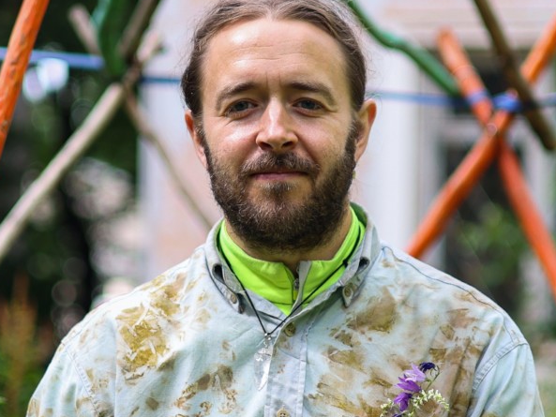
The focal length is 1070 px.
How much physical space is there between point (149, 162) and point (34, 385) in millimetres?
1968

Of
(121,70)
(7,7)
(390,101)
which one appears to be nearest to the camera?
(121,70)

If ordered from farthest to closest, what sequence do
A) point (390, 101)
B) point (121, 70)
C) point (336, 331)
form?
point (390, 101)
point (121, 70)
point (336, 331)

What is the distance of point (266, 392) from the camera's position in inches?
72.9

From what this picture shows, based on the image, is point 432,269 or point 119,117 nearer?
point 432,269

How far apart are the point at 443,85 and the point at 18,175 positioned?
6.55m

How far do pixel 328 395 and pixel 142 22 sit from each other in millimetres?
2466

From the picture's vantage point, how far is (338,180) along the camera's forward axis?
6.37ft

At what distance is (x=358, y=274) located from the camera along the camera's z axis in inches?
77.2

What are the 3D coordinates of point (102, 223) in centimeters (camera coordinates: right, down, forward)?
(-183, 16, 1121)

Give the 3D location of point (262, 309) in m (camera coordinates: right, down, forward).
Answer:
(-0.03, 0.18, 1.93)

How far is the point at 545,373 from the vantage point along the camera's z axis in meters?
6.17

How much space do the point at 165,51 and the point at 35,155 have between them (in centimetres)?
610

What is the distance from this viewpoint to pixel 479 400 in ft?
5.99

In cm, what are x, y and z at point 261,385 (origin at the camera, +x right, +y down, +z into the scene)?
(-3, 31, 187)

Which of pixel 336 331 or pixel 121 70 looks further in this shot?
pixel 121 70

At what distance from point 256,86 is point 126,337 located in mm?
510

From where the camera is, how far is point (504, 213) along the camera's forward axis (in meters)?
6.40

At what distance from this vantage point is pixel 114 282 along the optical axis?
1137cm

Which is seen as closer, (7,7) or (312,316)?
(312,316)

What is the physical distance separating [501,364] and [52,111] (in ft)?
30.8

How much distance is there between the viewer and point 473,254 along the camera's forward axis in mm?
6711

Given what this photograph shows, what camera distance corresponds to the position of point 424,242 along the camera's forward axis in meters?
3.97
